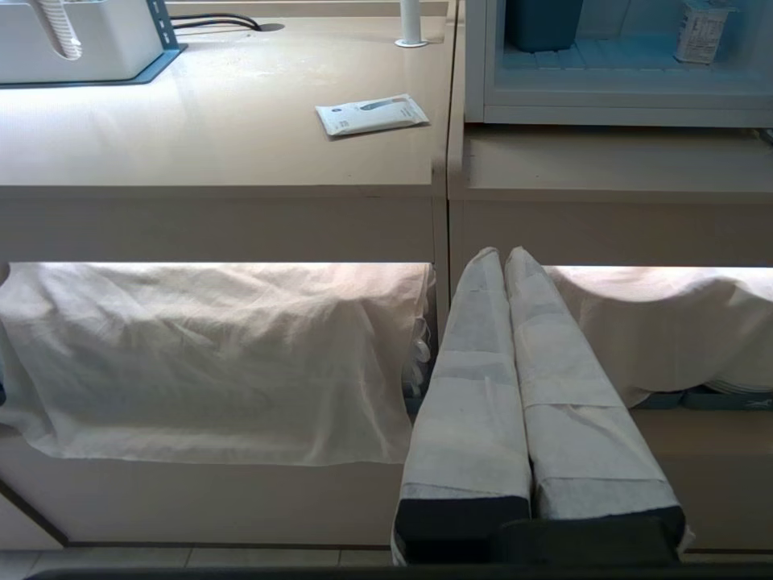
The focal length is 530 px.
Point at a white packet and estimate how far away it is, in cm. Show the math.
Pixel: (383, 113)
Edges: (322, 122), (420, 108)
Apparent span = √((420 − 322)² + (122 − 108)²) = 99 px
Real span ≈ 12.1 cm
Distance from the camera = focal length × real span / apparent span = 530 × 12.1 / 99 = 64.8 cm
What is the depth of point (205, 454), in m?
0.86
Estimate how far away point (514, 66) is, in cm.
62.7
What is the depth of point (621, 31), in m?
0.72
